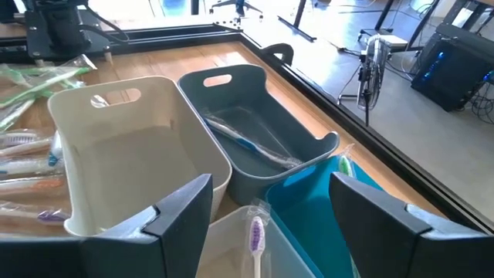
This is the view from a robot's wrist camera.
the toothbrush at (x=256, y=236) from gripper fingertips = 4.6 inches
the grey-blue bin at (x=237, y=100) lateral position vs fingertips = 1.4 inches to the left
the grey-blue bin forward separation from the fingertips along the tool axis = 12.4 inches
